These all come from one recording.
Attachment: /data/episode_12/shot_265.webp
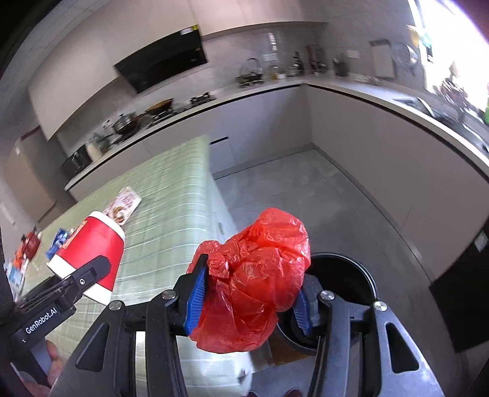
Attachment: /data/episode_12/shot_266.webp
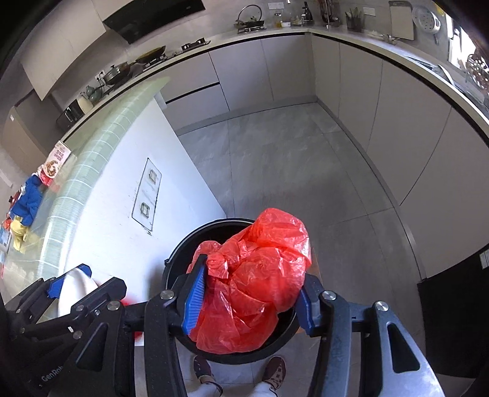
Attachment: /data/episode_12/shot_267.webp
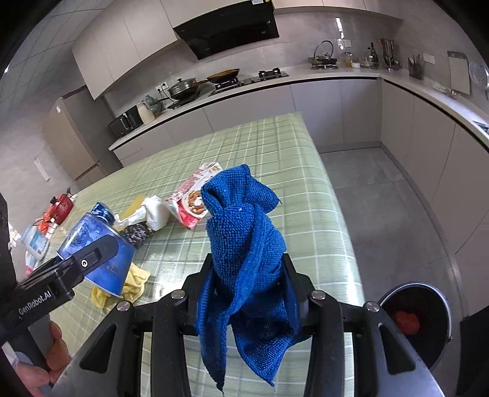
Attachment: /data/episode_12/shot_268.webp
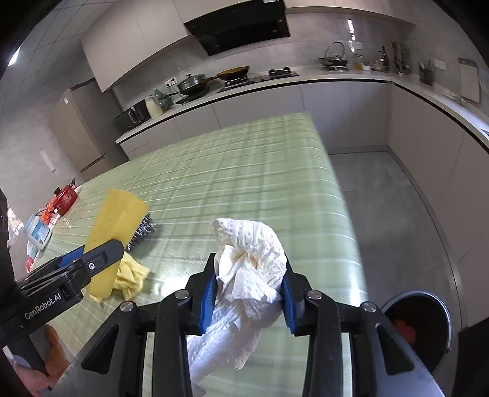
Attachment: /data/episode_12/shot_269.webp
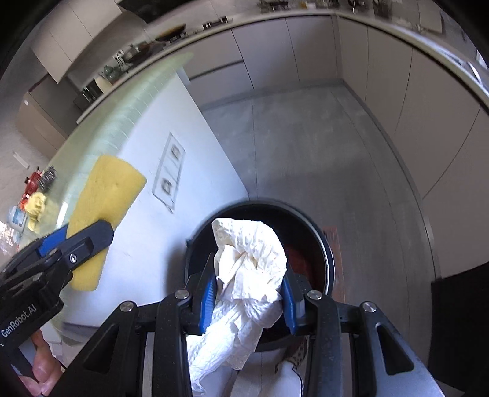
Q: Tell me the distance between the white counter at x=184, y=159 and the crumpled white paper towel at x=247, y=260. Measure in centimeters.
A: 47.1 cm
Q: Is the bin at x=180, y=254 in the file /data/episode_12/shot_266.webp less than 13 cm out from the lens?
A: nope
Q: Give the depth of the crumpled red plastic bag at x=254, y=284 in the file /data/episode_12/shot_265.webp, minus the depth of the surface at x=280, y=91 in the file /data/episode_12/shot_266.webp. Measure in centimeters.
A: -140.3 cm
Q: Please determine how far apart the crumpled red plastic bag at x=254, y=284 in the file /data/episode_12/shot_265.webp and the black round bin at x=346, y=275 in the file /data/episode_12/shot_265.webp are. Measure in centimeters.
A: 44.1 cm
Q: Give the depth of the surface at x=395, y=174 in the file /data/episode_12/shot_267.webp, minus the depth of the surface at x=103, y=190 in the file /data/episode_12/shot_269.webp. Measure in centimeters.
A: 115.5 cm
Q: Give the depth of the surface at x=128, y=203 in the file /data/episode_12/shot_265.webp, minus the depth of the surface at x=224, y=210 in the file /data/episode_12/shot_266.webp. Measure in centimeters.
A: -79.3 cm
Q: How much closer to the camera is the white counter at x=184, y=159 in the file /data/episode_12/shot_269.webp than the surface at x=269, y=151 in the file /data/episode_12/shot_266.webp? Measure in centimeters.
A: 85.4 cm
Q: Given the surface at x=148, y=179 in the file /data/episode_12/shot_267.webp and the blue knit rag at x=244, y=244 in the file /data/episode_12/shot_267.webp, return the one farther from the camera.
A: the surface at x=148, y=179 in the file /data/episode_12/shot_267.webp
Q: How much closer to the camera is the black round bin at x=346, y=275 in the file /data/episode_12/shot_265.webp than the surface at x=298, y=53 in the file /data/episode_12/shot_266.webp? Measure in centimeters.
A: 71.3 cm
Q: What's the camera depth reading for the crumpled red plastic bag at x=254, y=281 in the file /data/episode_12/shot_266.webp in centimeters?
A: 8.6 cm
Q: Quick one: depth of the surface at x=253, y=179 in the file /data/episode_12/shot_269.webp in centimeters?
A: 118.4 cm
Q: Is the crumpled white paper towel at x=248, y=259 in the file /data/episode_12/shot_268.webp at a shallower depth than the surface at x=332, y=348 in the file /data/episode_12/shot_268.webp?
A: nope
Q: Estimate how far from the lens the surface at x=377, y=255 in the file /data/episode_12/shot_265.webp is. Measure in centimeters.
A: 96.9 cm
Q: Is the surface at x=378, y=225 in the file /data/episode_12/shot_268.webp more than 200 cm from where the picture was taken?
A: nope
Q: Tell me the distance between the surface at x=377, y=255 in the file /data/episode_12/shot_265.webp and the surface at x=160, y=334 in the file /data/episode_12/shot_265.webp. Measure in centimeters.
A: 129.1 cm
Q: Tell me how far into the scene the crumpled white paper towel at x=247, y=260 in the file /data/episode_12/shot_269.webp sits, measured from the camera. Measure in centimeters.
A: 10.1 cm
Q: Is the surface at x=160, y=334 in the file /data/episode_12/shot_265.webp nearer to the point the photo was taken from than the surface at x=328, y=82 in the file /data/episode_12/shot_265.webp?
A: yep
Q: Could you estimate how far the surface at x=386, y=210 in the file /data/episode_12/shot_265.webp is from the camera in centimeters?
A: 106.2 cm
